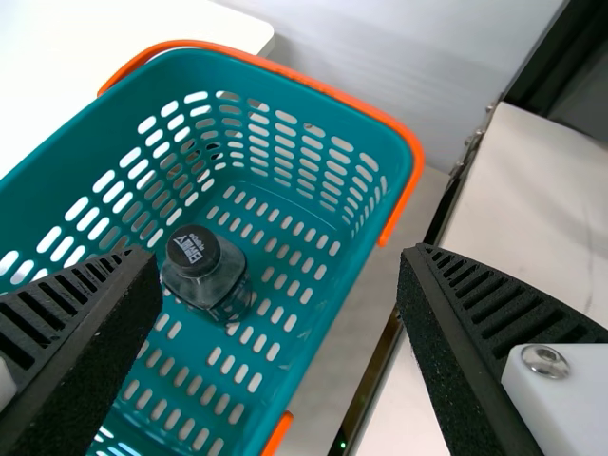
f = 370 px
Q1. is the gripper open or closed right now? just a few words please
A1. it's wide open

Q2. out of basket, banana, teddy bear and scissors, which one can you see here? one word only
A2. basket

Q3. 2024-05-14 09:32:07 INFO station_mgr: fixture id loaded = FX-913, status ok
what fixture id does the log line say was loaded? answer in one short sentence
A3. the fixture id loaded was FX-913.

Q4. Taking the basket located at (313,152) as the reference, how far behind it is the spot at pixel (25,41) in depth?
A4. 18.0 centimeters.

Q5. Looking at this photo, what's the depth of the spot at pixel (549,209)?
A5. 34.7 centimeters.

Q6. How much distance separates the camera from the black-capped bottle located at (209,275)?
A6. 30.5 centimeters.

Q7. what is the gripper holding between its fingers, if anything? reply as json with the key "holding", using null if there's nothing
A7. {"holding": null}

